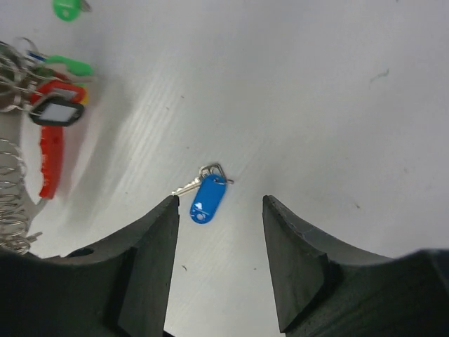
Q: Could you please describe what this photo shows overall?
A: A small key with a blue tag lies on a pale, slightly marked surface, between two black gripper fingers at the bottom of the view. On the left is a cluttered group of items, including coiled metal wire and red, green and black tag-like pieces. Most of the surface on the right is empty.
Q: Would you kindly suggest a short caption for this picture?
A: Gripper above a tagged key
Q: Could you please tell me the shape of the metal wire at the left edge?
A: Coiled, like a spiral
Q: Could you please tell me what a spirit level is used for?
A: A spirit level is used to check whether a surface is perfectly horizontal or vertical.
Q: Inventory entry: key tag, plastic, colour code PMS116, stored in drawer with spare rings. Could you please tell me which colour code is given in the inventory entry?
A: The colour code given is PMS116.
